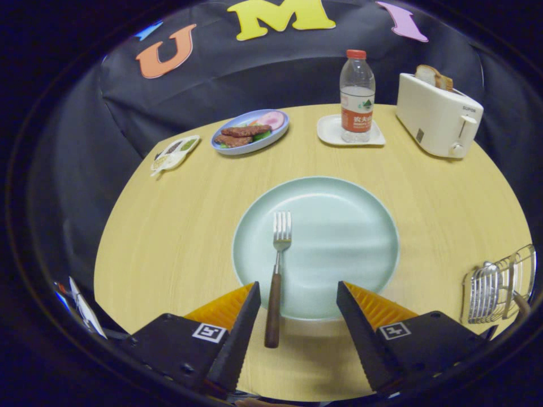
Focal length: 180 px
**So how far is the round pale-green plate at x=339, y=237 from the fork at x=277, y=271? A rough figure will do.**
94mm.

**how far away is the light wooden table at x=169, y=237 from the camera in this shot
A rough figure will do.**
314mm.

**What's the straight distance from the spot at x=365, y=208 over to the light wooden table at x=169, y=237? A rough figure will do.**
348mm.

